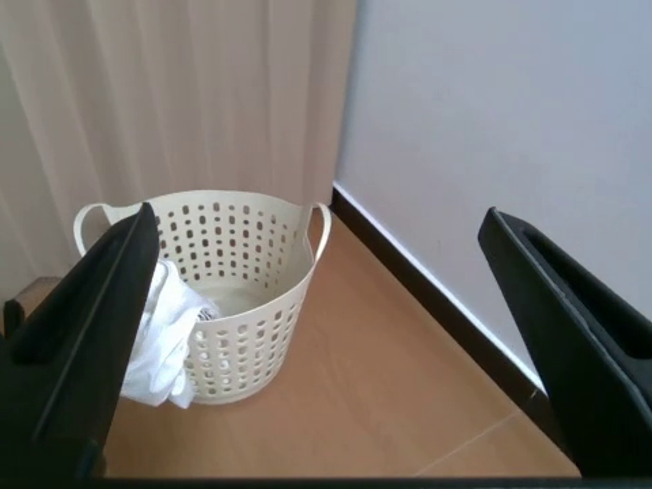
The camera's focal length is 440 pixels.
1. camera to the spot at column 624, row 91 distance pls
Approximately 66.0 cm.
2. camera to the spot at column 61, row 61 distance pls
Approximately 83.3 cm.
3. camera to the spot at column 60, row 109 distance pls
Approximately 87.0 cm.
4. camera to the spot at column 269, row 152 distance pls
Approximately 122.8 cm.
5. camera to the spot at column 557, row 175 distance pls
Approximately 78.7 cm.
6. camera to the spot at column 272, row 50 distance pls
Approximately 103.5 cm.
